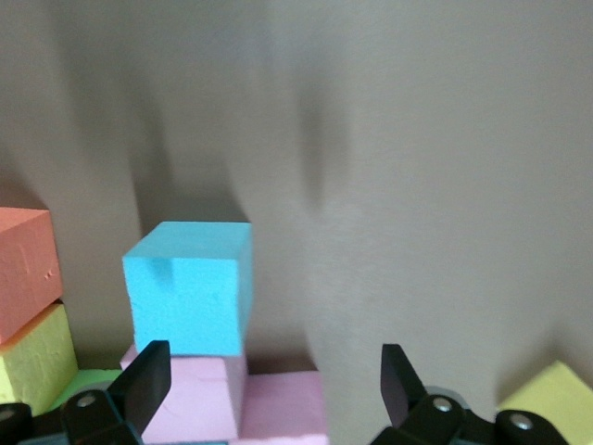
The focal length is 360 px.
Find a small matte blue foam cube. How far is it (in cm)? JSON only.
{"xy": [188, 273], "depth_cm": 18.4}
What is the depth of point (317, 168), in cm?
22.9
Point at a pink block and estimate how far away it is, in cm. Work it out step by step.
Location: (30, 269)
Opposite edges: (31, 209), (31, 319)
Size in the image = 319 − 209 = 110 px
Real size ≈ 6.9 cm
Depth = focal length × real size / size in the image = 360 × 6.9 / 110 = 22.6 cm
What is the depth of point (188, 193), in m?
0.232
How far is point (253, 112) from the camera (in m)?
0.218
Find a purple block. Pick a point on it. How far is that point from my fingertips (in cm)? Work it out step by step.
Where the fingertips would meet: pixel (276, 362), depth ≈ 16.4 cm
Purple block: pixel (283, 405), depth ≈ 24.3 cm
Forward = object depth − fingertip depth = 24.3 − 16.4 = 7.9 cm
Right of the fingertips ≈ -0.1 cm
Down from the fingertips ≈ 6.0 cm
Distance = √(forward² + right² + down²) = √(7.9² + (-0.1)² + 6.0²) = 9.9 cm
